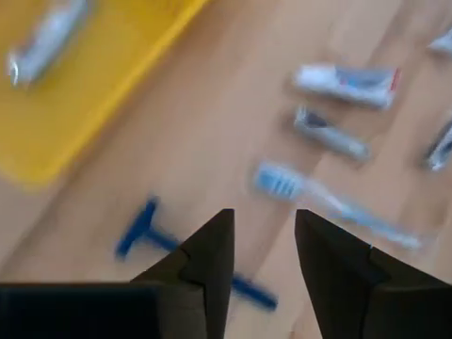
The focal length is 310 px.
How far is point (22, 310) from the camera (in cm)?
3.5
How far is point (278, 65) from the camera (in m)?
0.242
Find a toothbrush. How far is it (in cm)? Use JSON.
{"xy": [335, 205], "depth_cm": 23.5}
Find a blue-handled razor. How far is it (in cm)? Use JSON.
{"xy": [157, 237], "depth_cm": 19.6}
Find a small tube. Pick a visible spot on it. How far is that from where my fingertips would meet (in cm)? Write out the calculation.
Where the fingertips would meet: at (267, 225), depth ≈ 11.0 cm
Small tube: at (46, 41), depth ≈ 17.6 cm
Ahead = object depth - fingertip depth = 17.6 - 11.0 = 6.6 cm
Right of the fingertips ≈ -12.2 cm
Down from the fingertips ≈ -9.5 cm
Straight-line distance = sqrt(ahead^2 + right^2 + down^2) = sqrt(6.6^2 + (-12.2)^2 + (-9.5)^2) = 16.8 cm
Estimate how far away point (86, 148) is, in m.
0.188
